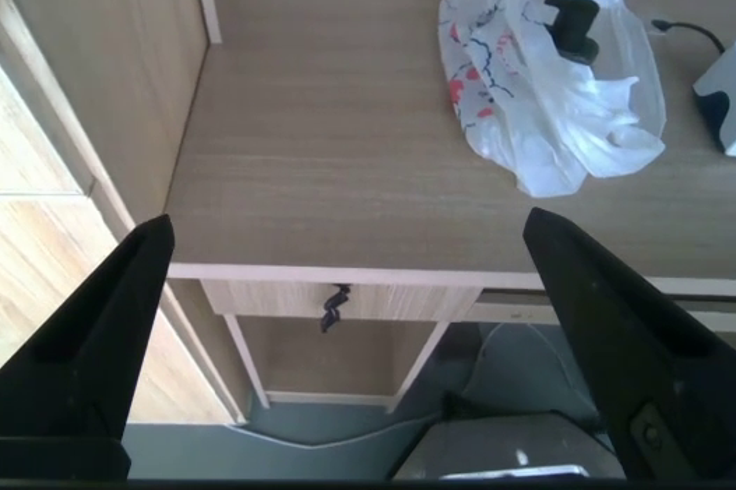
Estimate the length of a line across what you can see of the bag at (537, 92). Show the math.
Physical size: about 21.0 cm
Opposite edges: (450, 92), (661, 92)
Apparent size = 661 - 450 = 211 px
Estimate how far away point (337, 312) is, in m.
0.452
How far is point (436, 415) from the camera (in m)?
1.003
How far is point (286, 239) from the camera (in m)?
0.418
